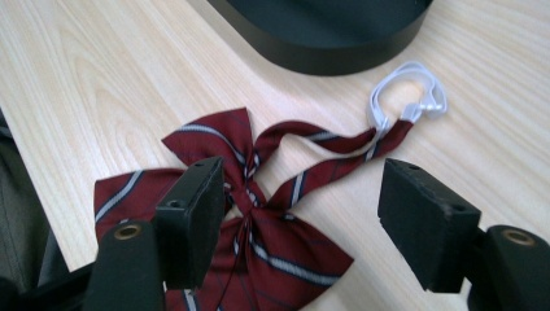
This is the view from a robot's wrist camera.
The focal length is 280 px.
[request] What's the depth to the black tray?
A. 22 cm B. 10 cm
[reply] A
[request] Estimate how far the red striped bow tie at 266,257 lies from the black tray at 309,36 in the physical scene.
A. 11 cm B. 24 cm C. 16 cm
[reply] C
